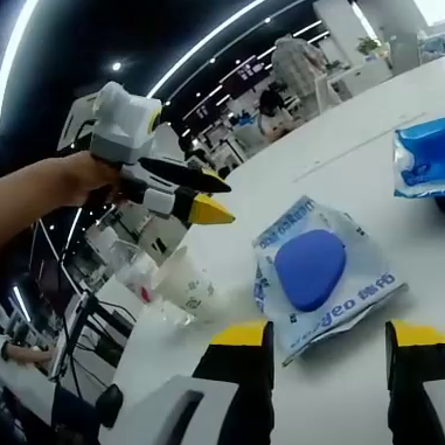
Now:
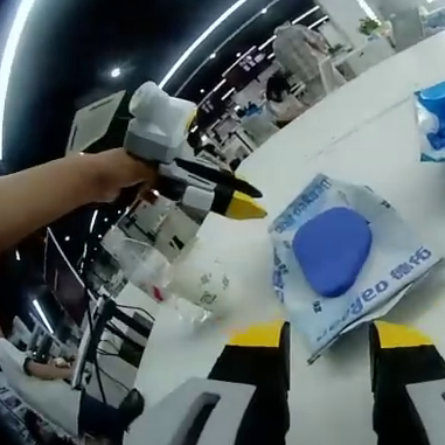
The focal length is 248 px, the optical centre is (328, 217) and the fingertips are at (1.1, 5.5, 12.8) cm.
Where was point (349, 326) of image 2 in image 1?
[319, 336]
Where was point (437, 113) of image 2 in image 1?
[413, 152]
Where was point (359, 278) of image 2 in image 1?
[331, 296]
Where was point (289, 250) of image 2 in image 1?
[271, 265]
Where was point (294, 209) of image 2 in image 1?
[279, 227]
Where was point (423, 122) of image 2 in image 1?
[399, 159]
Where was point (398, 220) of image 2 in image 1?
[371, 246]
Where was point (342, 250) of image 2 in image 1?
[319, 269]
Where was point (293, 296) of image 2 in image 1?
[272, 307]
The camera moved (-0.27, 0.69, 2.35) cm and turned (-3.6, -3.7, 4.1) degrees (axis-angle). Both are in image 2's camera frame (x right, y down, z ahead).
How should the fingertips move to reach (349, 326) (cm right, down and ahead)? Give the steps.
Same point in image 1: (319, 336)
Lens distortion: too large to triangulate
Depth by eye ≈ 13.2 cm
Right of the camera ≈ 1.2 cm
Down from the camera ≈ 6.2 cm
From the fingertips = (right, down, depth) − fingertips = (1.2, 6.2, 13.2) − (1.1, 5.5, 12.8) = (0.1, 0.7, 0.4) cm
Between the fingers? yes
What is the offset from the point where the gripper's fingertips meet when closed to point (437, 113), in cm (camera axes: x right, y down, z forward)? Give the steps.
Same point in image 1: (413, 152)
Lens distortion: too large to triangulate
Depth by eye ≈ 17.0 cm
Right of the camera ≈ 8.6 cm
Down from the camera ≈ -8.2 cm
From the fingertips = (right, down, depth) − fingertips = (8.6, -8.2, 17.0) − (1.1, 5.5, 12.8) = (7.5, -13.7, 4.2) cm
Between the fingers? no
